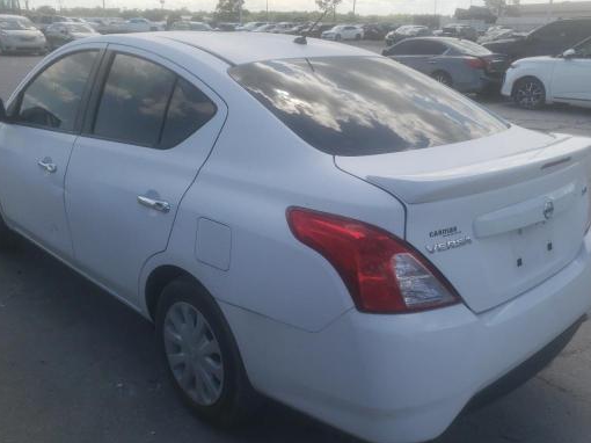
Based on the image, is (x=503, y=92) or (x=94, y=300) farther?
(x=503, y=92)

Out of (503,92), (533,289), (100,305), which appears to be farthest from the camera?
(503,92)

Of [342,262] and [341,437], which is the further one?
[341,437]

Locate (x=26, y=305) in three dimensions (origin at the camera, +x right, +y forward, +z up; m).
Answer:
(-1.79, 4.25, -0.56)

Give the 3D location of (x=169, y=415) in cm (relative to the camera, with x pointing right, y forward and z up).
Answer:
(-61, 307, -94)

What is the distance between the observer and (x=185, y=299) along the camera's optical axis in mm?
2831

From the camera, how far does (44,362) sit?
11.6ft

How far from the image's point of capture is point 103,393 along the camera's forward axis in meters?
3.25

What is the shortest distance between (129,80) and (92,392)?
1636 mm

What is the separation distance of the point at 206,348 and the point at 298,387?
596mm

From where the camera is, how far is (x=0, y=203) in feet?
15.0

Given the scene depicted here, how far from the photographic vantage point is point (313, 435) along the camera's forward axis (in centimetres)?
295

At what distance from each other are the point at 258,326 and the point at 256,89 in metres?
1.05

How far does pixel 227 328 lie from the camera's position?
2611mm

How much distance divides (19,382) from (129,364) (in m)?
0.57

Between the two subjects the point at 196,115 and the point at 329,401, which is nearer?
the point at 329,401

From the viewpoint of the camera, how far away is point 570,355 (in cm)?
364

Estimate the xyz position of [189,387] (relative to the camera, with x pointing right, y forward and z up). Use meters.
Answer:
(-0.50, 3.01, -0.78)

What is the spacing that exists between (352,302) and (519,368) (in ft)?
2.77

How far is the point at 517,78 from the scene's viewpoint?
1362 cm

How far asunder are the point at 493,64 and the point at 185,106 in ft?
42.6

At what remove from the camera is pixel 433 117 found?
310 centimetres

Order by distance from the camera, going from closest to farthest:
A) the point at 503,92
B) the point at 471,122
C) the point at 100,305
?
the point at 471,122, the point at 100,305, the point at 503,92
